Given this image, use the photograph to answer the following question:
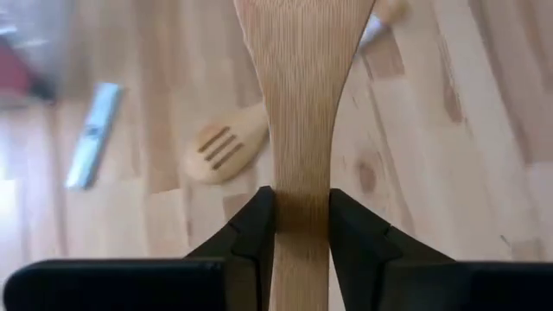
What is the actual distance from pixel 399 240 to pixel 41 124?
411mm

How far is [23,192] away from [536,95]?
568 mm

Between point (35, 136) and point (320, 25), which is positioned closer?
point (320, 25)

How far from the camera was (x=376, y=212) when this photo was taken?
0.282 m

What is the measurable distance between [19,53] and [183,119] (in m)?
0.184

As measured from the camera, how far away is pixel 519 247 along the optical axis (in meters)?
0.265

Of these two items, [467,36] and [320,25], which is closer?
[320,25]

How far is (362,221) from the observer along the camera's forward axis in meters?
0.077

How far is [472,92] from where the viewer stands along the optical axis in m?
0.291

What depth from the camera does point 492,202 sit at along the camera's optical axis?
0.273m

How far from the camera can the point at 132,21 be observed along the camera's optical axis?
1.114 feet

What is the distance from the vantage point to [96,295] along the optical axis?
0.118 ft

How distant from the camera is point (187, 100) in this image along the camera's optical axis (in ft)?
1.043

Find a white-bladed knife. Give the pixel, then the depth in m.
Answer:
(91,133), 0.316 m

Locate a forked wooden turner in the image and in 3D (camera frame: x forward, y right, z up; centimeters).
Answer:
(220,155), at (29.6, -6.1, 0.2)

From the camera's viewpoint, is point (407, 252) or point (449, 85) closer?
point (407, 252)

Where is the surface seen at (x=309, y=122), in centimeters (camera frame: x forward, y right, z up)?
(9.1, 1.0, 1.2)

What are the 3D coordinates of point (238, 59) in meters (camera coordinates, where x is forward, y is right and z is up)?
(0.320, -0.046, 0.113)
